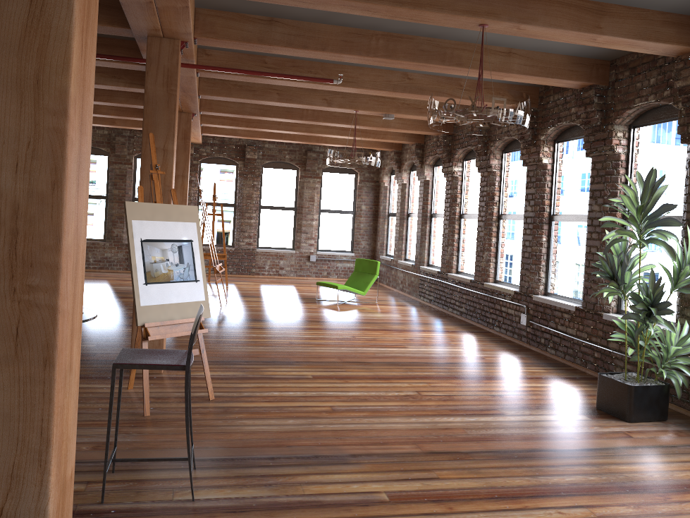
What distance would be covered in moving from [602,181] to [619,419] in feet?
8.84

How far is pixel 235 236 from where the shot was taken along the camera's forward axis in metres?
15.1

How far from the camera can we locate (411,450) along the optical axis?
4.26 meters

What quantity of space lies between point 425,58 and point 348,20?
89cm

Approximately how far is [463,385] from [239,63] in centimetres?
437

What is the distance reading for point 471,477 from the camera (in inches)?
152

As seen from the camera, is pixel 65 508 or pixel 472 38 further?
pixel 472 38

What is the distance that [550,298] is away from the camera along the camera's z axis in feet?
25.5

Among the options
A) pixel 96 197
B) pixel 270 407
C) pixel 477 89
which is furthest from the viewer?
pixel 96 197

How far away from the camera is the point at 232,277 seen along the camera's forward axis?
48.4 ft

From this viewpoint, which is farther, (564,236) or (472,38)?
(564,236)

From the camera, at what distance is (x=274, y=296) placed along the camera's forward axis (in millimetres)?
11764

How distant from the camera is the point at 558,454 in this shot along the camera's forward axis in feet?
14.2

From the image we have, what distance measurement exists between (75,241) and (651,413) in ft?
16.5

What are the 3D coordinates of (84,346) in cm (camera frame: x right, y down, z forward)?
(-280, 93, 678)

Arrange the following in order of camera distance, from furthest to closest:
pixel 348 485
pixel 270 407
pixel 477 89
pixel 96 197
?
pixel 96 197, pixel 270 407, pixel 477 89, pixel 348 485

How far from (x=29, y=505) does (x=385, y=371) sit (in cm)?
510

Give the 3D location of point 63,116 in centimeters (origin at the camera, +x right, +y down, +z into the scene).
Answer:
(-66, -33, 144)

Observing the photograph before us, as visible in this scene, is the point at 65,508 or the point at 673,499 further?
the point at 673,499

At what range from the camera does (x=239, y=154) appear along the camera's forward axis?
14838mm

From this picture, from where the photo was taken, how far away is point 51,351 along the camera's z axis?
1480mm

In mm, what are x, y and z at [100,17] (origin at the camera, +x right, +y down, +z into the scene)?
(-2183, -2147, 5489)

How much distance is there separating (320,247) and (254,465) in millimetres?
11872
